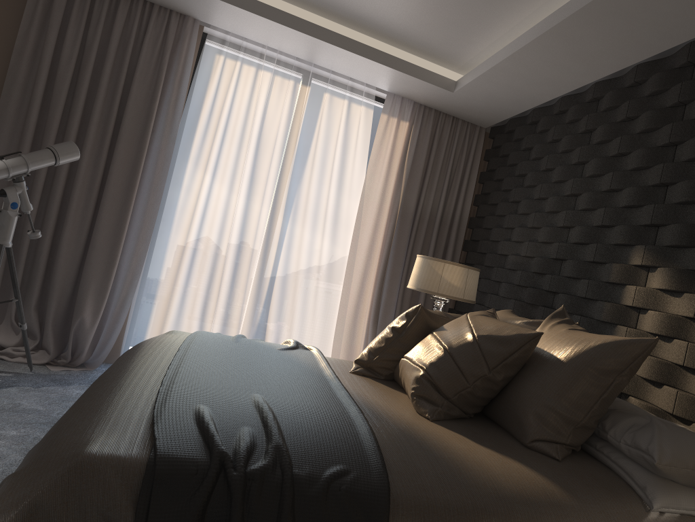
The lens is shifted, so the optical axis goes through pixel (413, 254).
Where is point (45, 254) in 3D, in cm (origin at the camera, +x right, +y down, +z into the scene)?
(-236, 0, 383)

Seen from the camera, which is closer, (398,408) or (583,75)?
(398,408)

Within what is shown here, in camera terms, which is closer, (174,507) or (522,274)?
(174,507)

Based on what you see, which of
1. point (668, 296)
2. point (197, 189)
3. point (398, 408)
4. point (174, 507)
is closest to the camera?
point (174, 507)

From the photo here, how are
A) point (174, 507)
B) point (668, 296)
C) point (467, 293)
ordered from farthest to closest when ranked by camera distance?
point (467, 293) > point (668, 296) > point (174, 507)

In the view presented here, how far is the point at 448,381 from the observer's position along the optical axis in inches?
86.1

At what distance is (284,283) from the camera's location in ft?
15.3

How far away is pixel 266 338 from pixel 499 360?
2879mm

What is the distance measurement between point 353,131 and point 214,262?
1482 millimetres

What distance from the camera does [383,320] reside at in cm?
491

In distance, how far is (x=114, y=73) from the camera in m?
4.03

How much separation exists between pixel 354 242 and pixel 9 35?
106 inches

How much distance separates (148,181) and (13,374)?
1.45 meters

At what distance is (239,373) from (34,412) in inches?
63.6

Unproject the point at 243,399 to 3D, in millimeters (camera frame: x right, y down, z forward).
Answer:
(-502, 429, 1770)

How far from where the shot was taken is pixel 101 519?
1.26 metres

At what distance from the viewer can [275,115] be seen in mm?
4484

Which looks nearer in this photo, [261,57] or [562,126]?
[562,126]

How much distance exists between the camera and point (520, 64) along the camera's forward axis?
3641mm

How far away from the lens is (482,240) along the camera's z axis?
475 centimetres

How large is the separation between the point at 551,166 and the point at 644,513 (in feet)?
8.43

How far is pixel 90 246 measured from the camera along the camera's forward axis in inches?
154

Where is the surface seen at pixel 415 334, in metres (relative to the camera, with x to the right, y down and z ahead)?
(0.01, 0.34, 2.58)
